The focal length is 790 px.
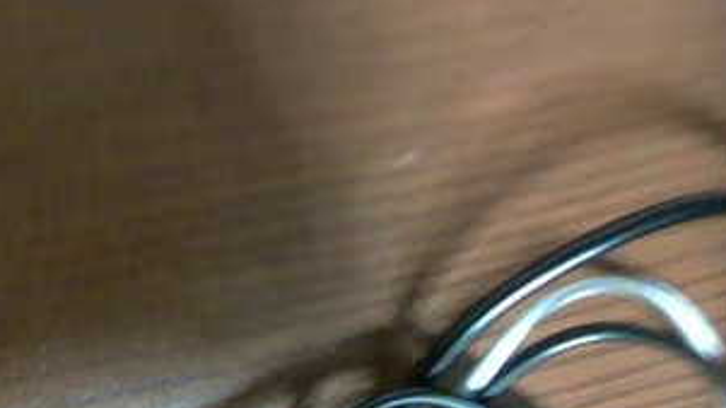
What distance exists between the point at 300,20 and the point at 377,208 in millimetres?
35

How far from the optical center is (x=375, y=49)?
141 mm

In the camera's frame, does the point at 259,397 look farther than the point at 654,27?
No

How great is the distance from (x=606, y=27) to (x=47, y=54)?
0.340 feet

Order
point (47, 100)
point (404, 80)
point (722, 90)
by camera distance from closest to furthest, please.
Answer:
point (47, 100) → point (404, 80) → point (722, 90)

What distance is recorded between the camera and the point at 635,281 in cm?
16.2

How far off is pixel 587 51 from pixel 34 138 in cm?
10.3

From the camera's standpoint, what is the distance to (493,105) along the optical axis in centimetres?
15.0

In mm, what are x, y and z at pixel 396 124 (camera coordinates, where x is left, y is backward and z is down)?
(-6, -143, -14)

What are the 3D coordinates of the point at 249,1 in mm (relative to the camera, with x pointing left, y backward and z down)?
(19, -133, -34)

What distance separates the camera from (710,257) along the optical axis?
0.169 metres

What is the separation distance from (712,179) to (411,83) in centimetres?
7.1

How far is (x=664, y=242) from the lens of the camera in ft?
0.541

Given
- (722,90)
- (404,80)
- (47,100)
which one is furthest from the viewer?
(722,90)

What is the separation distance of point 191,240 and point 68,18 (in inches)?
1.57

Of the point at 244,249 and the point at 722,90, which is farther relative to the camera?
the point at 722,90

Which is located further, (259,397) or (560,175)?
(560,175)

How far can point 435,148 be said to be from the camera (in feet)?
0.478

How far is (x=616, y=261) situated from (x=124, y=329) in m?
0.097

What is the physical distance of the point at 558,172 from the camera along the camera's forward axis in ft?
0.509

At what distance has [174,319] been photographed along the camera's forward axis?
12.8cm

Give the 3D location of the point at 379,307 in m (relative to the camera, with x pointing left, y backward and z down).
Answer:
(-0.003, -0.142, 0.019)

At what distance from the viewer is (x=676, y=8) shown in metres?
0.165
